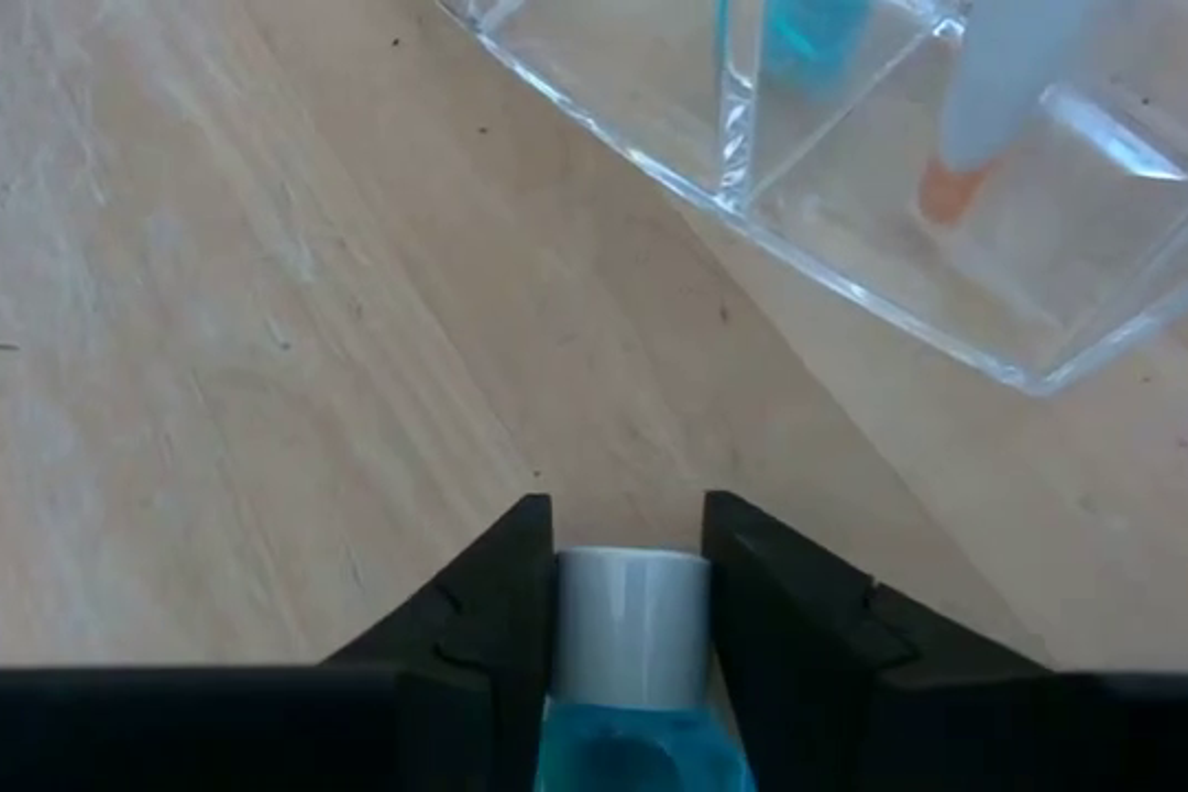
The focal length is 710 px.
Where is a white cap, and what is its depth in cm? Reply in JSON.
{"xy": [632, 592], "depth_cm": 8.9}
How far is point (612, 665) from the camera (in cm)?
8.7
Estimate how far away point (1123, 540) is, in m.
0.10
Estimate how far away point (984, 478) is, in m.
0.10
